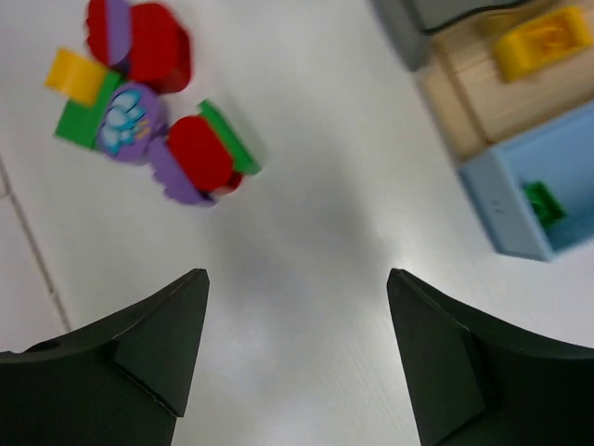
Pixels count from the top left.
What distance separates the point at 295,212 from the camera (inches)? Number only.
11.8
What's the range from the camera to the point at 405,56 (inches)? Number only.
11.2
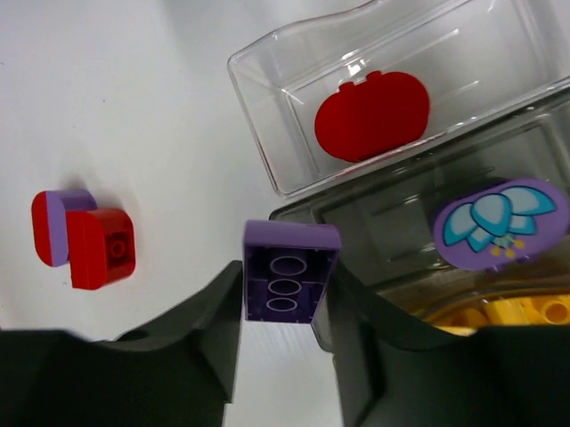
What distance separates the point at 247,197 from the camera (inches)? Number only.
10.2
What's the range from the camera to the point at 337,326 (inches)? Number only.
4.4
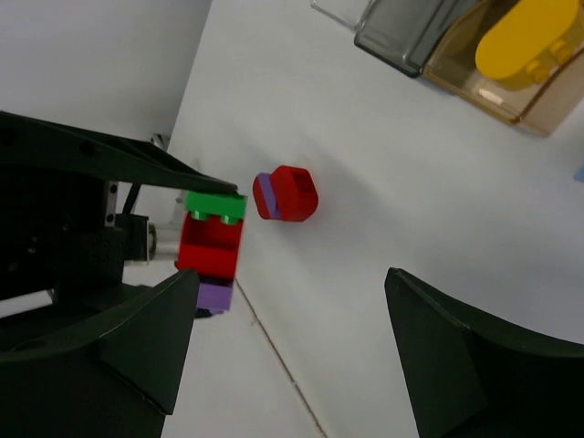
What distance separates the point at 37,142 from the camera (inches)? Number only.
6.5
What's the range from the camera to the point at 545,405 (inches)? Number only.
2.3
